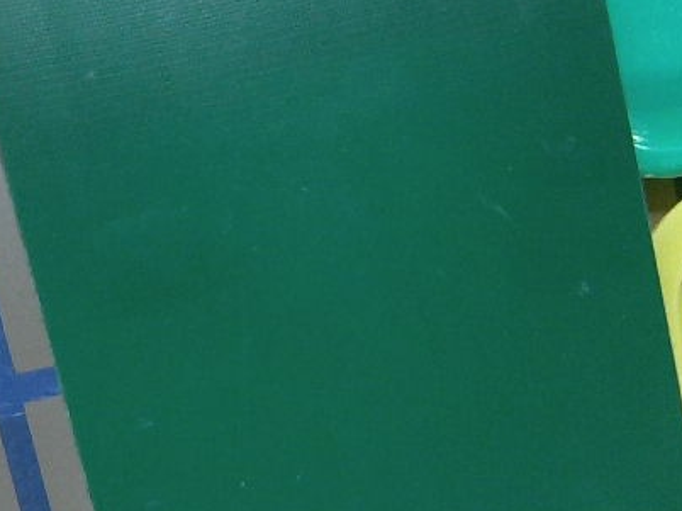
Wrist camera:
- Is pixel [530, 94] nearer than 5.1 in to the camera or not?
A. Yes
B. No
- B
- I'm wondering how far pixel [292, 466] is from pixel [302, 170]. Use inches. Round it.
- 3 in
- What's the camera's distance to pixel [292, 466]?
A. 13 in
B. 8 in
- B
